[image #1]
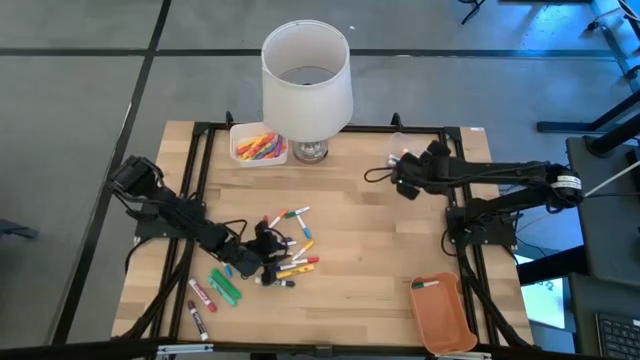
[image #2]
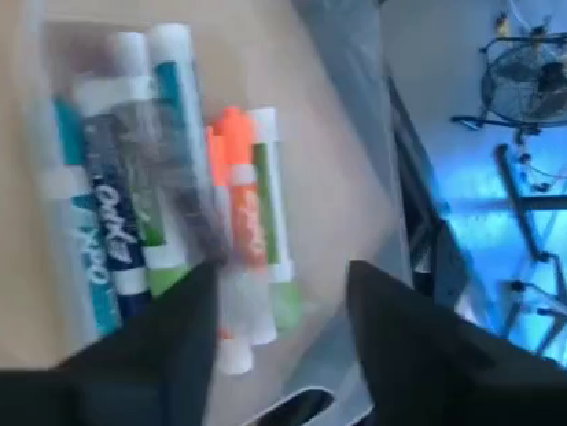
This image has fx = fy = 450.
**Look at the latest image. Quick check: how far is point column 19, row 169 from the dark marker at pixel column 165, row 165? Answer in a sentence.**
distance from point column 19, row 169 to the dark marker at pixel column 165, row 165 is roughly 5.9 centimetres

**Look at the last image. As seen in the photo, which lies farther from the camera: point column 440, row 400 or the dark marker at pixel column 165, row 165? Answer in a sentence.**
Of point column 440, row 400 and the dark marker at pixel column 165, row 165, the one farther from the camera is the dark marker at pixel column 165, row 165.

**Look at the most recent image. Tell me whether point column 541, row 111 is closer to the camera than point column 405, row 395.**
Nope.

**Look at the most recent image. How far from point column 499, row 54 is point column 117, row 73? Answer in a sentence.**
The vector from point column 117, row 73 to point column 499, row 54 has a length of 251.9 centimetres.

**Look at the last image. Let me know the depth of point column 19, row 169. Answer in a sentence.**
Looking through the camera, point column 19, row 169 is about 17.1 centimetres away.

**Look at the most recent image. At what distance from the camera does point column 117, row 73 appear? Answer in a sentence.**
In camera coordinates, point column 117, row 73 has a depth of 16.5 centimetres.

